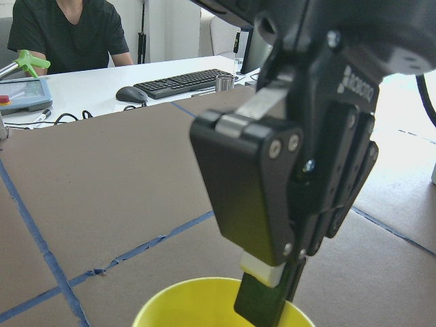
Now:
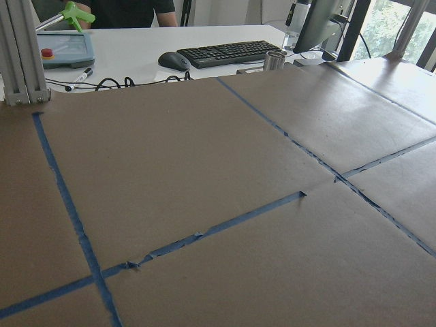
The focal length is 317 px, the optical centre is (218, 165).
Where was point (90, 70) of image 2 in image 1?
[49, 111]
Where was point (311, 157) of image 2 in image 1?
hidden
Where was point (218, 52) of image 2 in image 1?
[173, 83]
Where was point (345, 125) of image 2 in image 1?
hidden
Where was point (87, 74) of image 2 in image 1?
[46, 115]
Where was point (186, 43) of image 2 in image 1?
[141, 77]
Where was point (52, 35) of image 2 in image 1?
[8, 83]
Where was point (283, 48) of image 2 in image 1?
[235, 73]
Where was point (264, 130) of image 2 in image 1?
hidden
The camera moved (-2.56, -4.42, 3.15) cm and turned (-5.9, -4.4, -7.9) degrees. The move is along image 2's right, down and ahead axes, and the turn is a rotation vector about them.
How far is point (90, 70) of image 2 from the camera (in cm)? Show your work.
Match in image 1: (49, 111)
Lens distortion: small
With the camera's turn undone = (49, 111) rotated by (5.9, 4.4, 7.9) degrees = (86, 58)
Parallax in y = 58 - 70 = -12 px
Pixels from centre = 58 - 165 = -107 px
Depth = (focal length · move down - pixels from centre · move ahead) / parallax = (317 · (-4.42) - (-107) · 3.15) / (-12) = (-1401.14 - (-337.05)) / (-12) = -1064.09 / (-12) = 88.7 cm
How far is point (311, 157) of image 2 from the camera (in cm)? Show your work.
Match in image 1: hidden, so can't triangulate
Depth ≈ 56.0 cm
